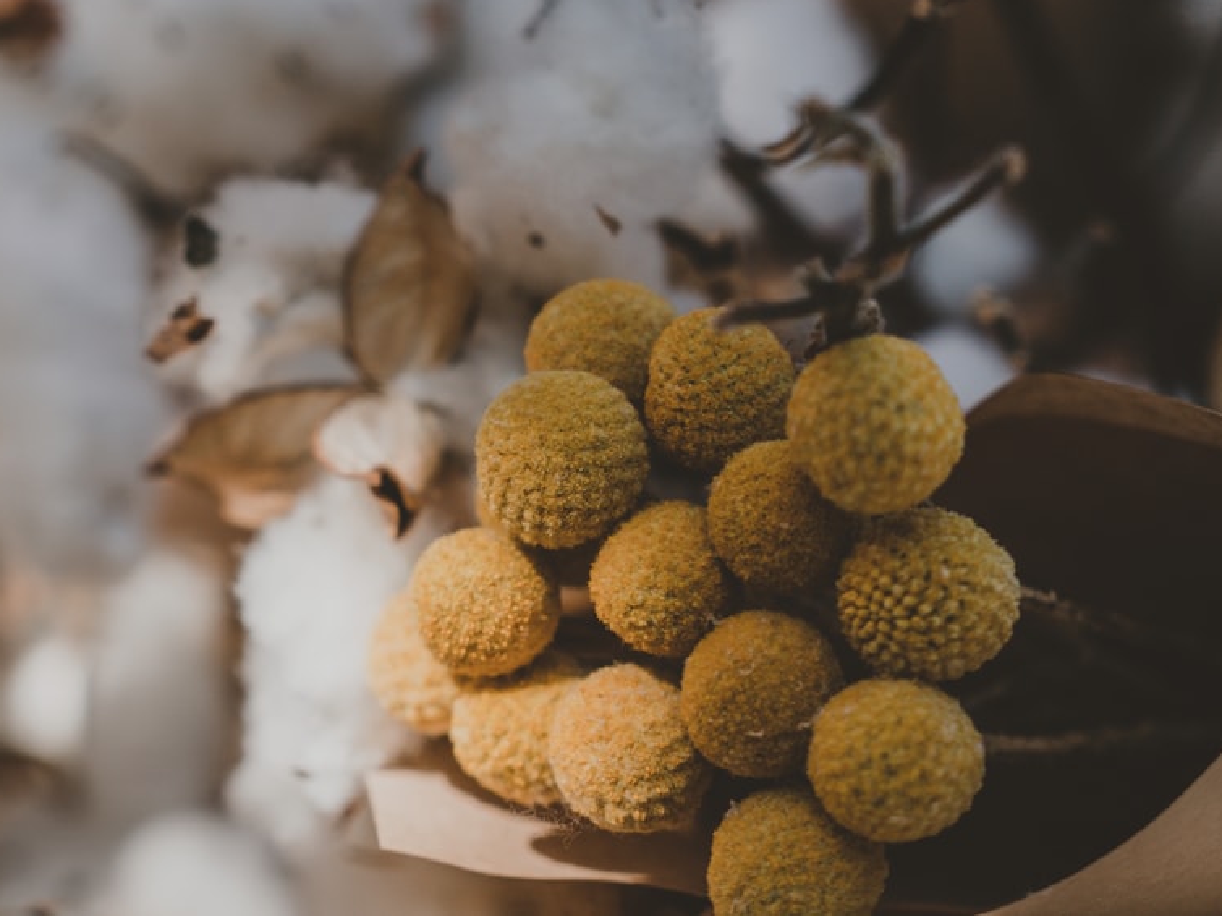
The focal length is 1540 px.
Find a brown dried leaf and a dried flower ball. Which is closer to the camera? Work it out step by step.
Brown dried leaf: at (408, 282), depth ≈ 32.1 cm
Dried flower ball: at (874, 424), depth ≈ 22.4 cm
Comparison: 22.4 < 32.1
Closer: dried flower ball
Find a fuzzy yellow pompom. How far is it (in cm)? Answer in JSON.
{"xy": [560, 458], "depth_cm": 25.1}
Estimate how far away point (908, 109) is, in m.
0.404
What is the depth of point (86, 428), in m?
0.408
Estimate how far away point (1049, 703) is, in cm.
29.5
